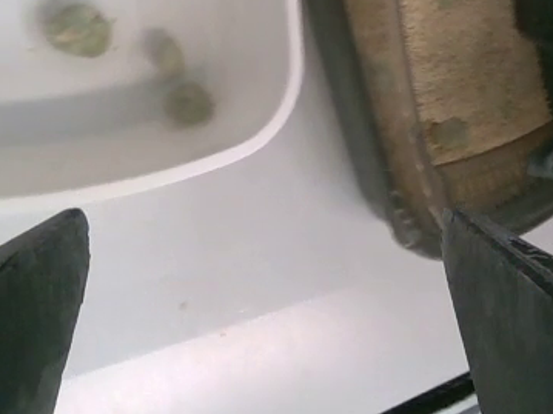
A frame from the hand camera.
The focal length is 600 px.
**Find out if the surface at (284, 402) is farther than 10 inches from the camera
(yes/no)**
yes

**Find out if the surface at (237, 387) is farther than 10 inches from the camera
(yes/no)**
yes

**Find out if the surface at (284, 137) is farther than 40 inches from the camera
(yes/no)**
no

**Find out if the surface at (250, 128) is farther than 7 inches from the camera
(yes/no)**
yes

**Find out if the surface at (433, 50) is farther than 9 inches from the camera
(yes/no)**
yes

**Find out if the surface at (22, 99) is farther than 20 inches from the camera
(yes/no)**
no

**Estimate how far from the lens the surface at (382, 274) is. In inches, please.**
Roughly 19.5 inches.

